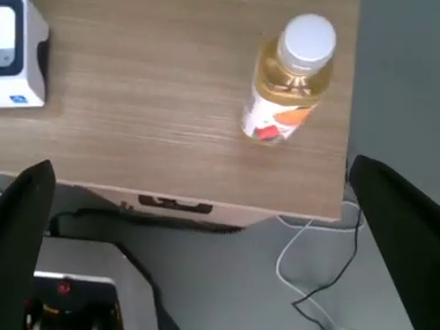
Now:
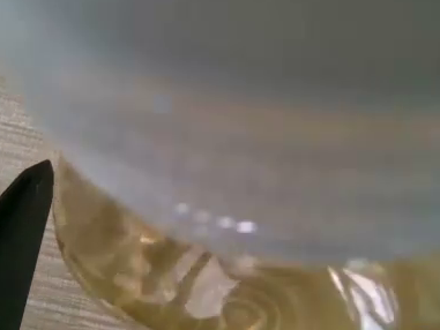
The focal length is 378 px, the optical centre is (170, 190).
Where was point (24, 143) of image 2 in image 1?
[166, 80]
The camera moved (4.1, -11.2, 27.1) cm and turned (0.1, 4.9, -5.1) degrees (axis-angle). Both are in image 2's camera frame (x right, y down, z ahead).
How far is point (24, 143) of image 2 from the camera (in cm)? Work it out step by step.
Same point in image 1: (166, 80)
Lens distortion: small
Without the rotation = (166, 80) rotated by (-0.1, -4.9, 5.1) degrees = (143, 79)
Parallax in x = 143 − 24 = 119 px
Pixels from centre = 143 − 170 = -27 px
Depth = (focal length × move right − pixels from centre × move ahead) ÷ parallax = (378 × 4.1 − (-27) × 27.1) ÷ 119 = (1549.8 − (-731.7)) ÷ 119 = 2281.5 ÷ 119 = 19.2 cm
